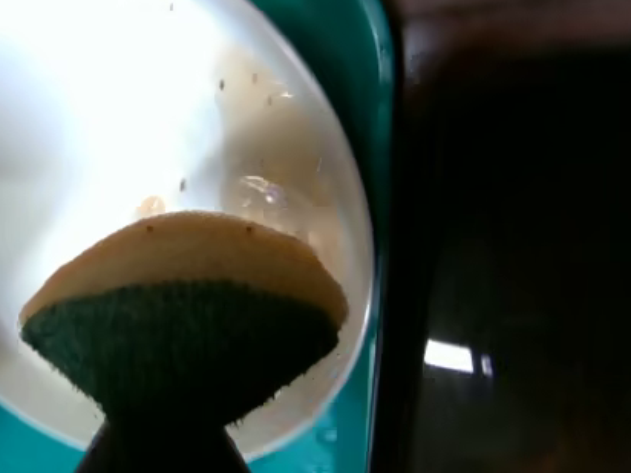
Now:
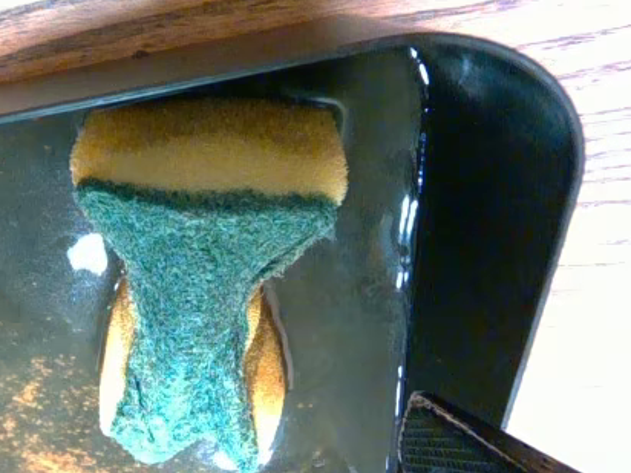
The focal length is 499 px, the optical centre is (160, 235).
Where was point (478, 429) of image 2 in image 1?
on the gripper
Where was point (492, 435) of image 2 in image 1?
on the gripper
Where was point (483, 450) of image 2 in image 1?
on the gripper
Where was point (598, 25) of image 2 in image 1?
out of view
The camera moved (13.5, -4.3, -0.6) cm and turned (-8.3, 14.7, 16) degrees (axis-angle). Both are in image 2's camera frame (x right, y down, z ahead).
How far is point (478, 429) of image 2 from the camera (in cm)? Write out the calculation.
Same point in image 1: it moves with the camera, so can't triangulate
Depth ≈ 7.5 cm
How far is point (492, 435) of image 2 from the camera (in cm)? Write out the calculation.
Same point in image 1: it moves with the camera, so can't triangulate
Depth ≈ 7.3 cm
